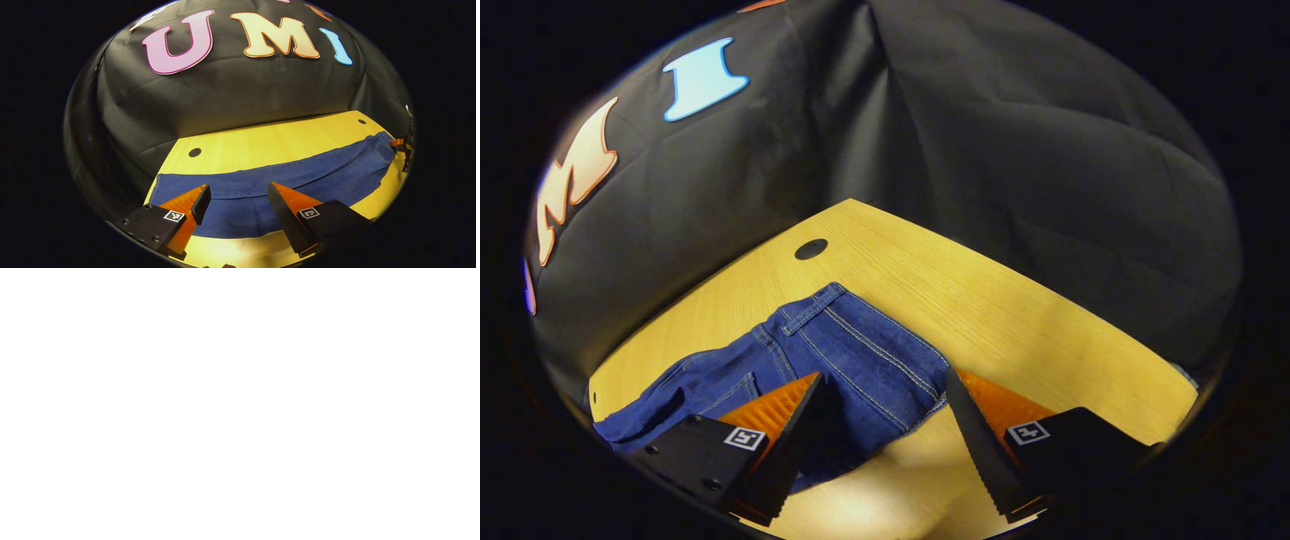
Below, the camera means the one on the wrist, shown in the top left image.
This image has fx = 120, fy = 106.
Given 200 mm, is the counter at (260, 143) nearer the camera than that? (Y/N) N
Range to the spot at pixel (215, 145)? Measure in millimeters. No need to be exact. 454 mm
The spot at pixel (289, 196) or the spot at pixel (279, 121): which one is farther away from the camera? The spot at pixel (279, 121)
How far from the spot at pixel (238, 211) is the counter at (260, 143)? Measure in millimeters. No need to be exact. 275 mm
